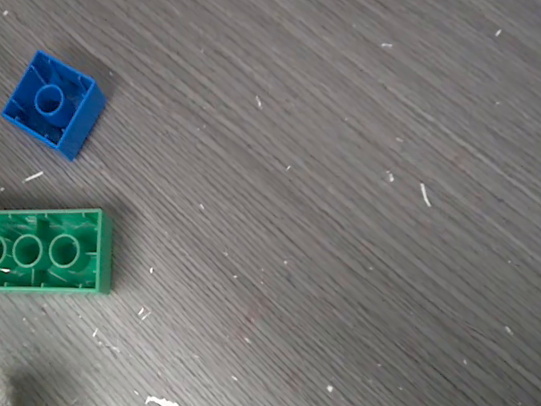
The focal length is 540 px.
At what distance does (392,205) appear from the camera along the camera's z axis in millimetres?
235

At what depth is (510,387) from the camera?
8.76 inches

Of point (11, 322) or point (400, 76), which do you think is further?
point (400, 76)

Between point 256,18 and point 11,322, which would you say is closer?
point 11,322

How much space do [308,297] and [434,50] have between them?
0.109m

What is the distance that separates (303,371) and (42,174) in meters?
0.139

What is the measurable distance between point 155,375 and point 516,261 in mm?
146

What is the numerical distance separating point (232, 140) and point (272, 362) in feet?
0.291

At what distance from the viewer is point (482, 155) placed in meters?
0.241

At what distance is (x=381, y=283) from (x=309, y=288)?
0.090ft

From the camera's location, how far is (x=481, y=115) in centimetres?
24.4

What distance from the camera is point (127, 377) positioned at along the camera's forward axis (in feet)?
0.707

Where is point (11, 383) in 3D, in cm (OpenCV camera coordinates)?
(-11.2, 7.4, 21.2)

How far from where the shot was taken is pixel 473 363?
22.4 centimetres

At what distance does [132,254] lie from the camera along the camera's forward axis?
22.6 centimetres

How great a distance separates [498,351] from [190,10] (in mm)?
182

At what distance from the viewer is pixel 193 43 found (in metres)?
0.247

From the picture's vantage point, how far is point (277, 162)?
0.237 metres

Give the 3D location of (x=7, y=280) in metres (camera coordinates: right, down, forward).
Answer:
(-0.112, 0.031, 0.210)

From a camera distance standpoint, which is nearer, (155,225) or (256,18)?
(155,225)

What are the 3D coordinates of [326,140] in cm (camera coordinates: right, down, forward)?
(2.0, -2.3, 24.0)
